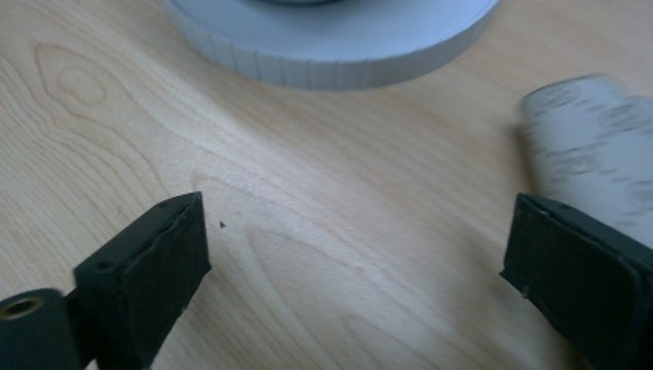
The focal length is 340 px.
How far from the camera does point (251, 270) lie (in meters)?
0.101

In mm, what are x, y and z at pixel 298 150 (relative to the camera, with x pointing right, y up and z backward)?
(-10, 12, -120)

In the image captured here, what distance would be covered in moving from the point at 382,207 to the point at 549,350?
0.202ft

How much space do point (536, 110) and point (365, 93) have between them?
0.059m

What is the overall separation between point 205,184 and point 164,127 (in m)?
0.030

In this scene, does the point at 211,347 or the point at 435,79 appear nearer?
the point at 211,347

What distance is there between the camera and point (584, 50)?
14.4 centimetres

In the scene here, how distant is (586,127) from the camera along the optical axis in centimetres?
9.9

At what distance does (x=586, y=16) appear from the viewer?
0.153m

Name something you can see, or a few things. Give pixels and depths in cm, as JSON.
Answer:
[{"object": "grey roll", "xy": [586, 145], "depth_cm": 9.7}]

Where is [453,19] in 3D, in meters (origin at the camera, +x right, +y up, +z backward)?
(0.050, 0.064, -0.130)

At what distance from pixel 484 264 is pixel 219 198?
3.44 inches

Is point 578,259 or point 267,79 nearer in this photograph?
point 578,259

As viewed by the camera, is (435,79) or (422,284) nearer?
(422,284)

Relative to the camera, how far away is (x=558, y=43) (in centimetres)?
14.5

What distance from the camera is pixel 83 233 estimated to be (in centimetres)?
10.5

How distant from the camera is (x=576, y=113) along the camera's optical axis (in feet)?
0.333

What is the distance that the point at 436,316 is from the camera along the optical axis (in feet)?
0.317
